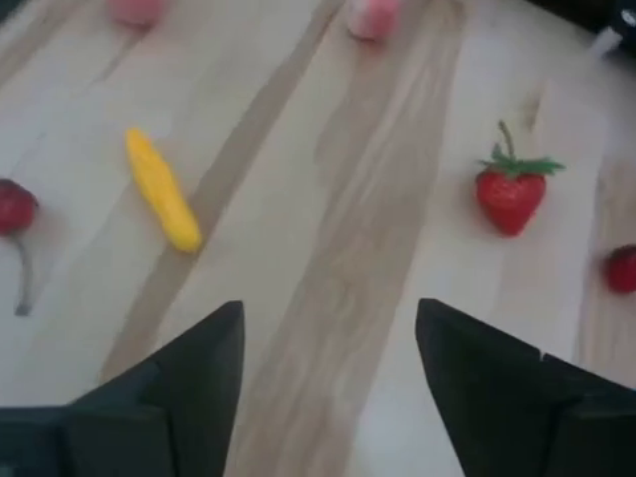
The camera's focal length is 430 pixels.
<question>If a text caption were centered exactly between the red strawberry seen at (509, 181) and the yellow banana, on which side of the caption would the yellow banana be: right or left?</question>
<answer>left</answer>
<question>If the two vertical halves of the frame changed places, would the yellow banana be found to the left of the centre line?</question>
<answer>no</answer>
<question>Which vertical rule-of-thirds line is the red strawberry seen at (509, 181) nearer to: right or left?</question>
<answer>right</answer>
